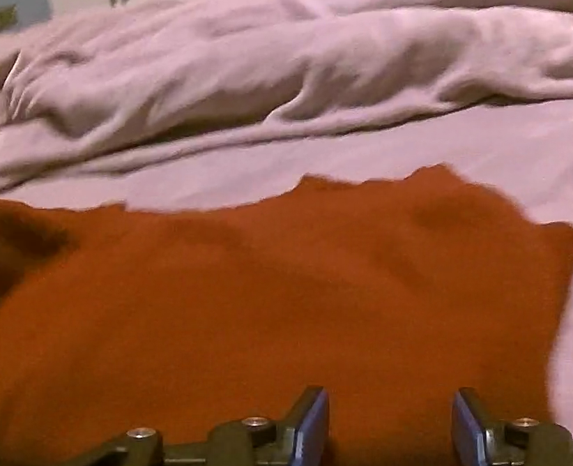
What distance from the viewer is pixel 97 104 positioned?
0.614m

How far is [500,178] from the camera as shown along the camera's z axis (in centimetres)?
36.8

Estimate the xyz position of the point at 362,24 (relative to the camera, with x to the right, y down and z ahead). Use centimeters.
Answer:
(7.7, -23.6, 55.1)

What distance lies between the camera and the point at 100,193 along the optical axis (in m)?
0.545

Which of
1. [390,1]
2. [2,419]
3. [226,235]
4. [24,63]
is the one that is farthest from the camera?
[24,63]

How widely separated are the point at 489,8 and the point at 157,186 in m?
0.424

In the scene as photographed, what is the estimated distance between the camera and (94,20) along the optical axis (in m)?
0.962

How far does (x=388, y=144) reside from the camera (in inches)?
19.02

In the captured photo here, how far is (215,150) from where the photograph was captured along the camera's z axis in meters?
0.561

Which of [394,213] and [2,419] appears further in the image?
[394,213]

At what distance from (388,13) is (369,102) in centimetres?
12.0

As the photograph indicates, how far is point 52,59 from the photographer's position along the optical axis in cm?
76.2

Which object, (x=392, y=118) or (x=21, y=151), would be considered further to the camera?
(x=21, y=151)

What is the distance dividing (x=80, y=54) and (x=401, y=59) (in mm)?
545

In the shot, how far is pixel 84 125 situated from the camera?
0.630 meters

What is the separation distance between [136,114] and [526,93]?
1.452ft

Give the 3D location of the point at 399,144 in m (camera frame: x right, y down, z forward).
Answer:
(0.104, -0.084, 0.476)
